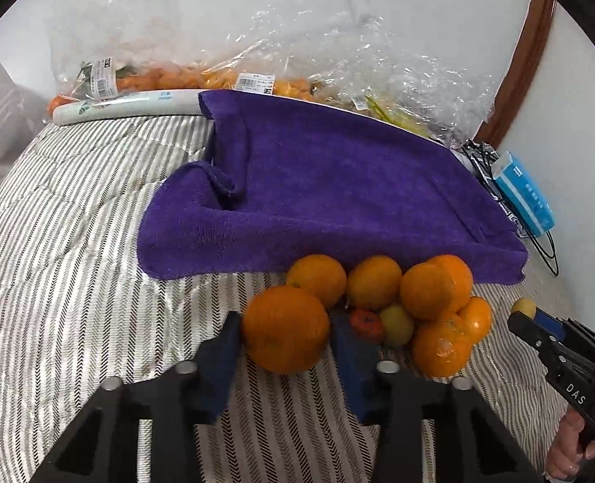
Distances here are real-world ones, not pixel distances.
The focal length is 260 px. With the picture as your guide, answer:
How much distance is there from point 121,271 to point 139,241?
0.026m

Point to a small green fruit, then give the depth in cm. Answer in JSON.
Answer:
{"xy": [396, 323], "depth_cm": 13.3}

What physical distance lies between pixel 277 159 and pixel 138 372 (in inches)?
7.97

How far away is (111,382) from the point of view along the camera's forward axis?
57 mm

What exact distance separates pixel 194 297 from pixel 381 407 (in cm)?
11.0

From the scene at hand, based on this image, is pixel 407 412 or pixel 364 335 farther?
pixel 364 335

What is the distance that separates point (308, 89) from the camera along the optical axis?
342 mm

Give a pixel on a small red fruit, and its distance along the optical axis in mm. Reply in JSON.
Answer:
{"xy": [366, 324], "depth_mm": 127}

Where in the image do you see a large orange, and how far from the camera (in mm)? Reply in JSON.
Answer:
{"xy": [286, 329], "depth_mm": 100}

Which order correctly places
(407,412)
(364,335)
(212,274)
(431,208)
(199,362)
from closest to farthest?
(407,412)
(199,362)
(364,335)
(212,274)
(431,208)

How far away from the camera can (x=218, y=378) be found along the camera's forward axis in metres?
0.069

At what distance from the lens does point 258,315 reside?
10.3cm

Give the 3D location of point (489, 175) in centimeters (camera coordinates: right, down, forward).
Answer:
(36.5, -13.0, 37.4)

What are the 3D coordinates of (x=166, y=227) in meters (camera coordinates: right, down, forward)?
(-0.068, -0.008, 0.122)

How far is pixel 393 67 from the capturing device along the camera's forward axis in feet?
1.105

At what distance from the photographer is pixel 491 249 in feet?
0.602

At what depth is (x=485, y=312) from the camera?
0.147m

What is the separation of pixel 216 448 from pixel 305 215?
16.0cm

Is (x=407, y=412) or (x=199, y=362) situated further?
(x=199, y=362)

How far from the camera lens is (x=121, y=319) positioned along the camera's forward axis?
111 mm

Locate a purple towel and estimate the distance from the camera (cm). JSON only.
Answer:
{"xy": [332, 196], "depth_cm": 21.3}
